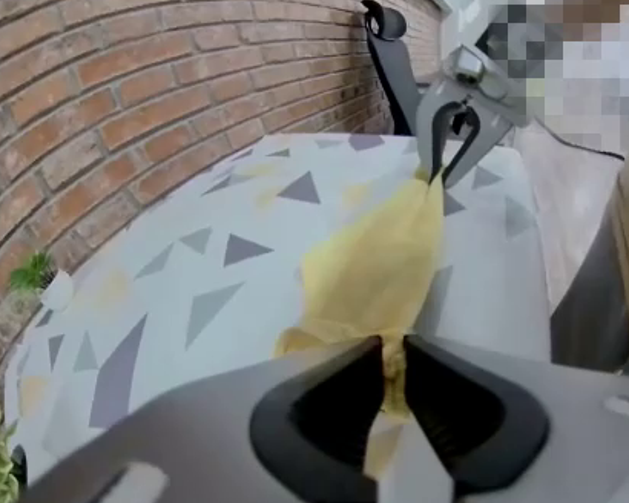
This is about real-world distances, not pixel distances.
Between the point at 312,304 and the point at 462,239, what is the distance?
0.147m

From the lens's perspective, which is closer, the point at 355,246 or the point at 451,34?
the point at 355,246

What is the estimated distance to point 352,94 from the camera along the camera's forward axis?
82.0 cm

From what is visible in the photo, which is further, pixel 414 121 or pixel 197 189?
pixel 414 121

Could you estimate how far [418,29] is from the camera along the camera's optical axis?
110.3 cm

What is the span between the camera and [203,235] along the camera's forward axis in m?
0.312

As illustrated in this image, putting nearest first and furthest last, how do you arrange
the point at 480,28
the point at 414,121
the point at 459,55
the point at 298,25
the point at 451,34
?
the point at 480,28
the point at 459,55
the point at 298,25
the point at 414,121
the point at 451,34

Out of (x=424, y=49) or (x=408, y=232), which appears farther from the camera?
(x=424, y=49)

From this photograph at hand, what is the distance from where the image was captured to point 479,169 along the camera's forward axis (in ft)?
0.836

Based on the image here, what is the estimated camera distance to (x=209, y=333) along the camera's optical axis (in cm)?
19.7

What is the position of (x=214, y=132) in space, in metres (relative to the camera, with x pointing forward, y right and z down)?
(0.491, -0.241, -0.261)

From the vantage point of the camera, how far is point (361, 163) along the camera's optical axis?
35.0 centimetres

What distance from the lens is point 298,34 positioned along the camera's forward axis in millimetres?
534

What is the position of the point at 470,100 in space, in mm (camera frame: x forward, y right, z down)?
(155, 140, -145)

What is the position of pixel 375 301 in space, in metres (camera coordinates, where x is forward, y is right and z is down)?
(0.160, 0.042, 0.037)

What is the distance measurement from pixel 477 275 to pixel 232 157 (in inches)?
22.22

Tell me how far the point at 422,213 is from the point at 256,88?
56.7 cm

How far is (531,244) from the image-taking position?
0.498 ft

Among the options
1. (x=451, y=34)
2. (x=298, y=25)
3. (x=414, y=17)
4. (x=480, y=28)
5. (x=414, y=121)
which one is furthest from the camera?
(x=451, y=34)

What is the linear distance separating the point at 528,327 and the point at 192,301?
291 millimetres

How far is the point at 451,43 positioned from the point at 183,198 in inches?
111.98

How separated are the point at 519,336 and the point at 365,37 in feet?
3.904

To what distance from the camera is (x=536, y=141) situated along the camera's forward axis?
1.631 meters
